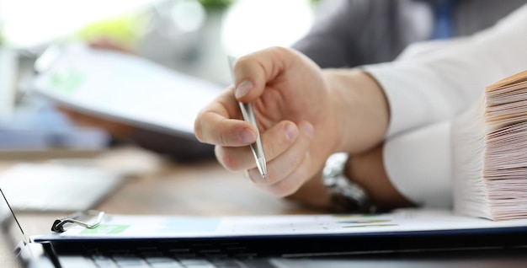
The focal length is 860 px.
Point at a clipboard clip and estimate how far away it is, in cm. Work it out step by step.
Pixel: (78, 221)
Edge pixels: (51, 226), (104, 214)
Apparent size = sqrt((104 - 51)^2 + (226 - 214)^2) = 54 px
Actual size: about 4.2 cm
Distance = focal length * actual size / apparent size = 860 * 4.2 / 54 = 66.9 cm
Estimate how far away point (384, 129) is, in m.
0.824
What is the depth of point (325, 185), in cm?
85.3
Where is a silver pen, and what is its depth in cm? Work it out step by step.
Pixel: (252, 121)
Edge pixels: (230, 56), (266, 178)
Apparent size = sqrt((266 - 230)^2 + (178 - 56)^2) = 127 px
Actual size: about 10.0 cm
Distance = focal length * actual size / apparent size = 860 * 10.0 / 127 = 67.7 cm
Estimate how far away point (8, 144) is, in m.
1.521
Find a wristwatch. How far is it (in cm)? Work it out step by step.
Pixel: (344, 187)
Edge pixels: (327, 158), (362, 212)
Apparent size = sqrt((362 - 327)^2 + (212 - 158)^2) = 64 px
Actual size: about 6.3 cm
Distance = focal length * actual size / apparent size = 860 * 6.3 / 64 = 84.7 cm
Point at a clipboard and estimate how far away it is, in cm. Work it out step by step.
Pixel: (120, 88)
Edge pixels: (34, 67), (203, 105)
Apparent size = sqrt((203 - 34)^2 + (105 - 67)^2) = 173 px
Actual size: about 22.9 cm
Distance = focal length * actual size / apparent size = 860 * 22.9 / 173 = 113.8 cm
